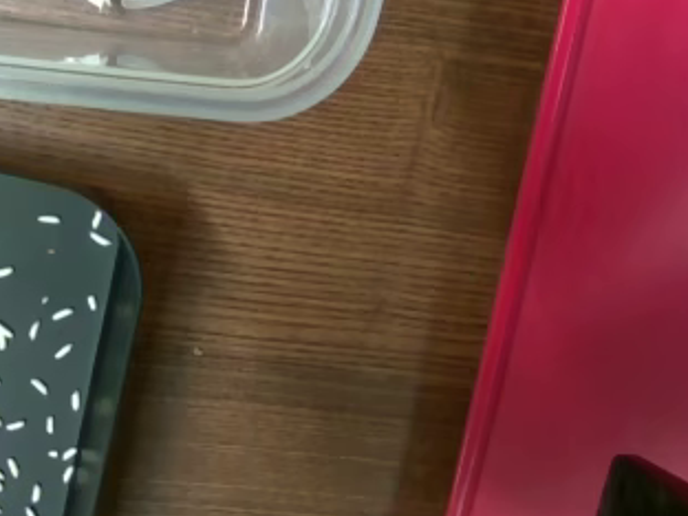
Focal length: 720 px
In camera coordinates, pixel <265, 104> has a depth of 11 cm.
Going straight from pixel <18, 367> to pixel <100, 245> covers 5 cm.
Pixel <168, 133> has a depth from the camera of 20 cm.
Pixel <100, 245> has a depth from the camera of 21 cm.
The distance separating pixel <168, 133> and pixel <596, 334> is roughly 15 cm.
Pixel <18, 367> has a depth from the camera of 21 cm.
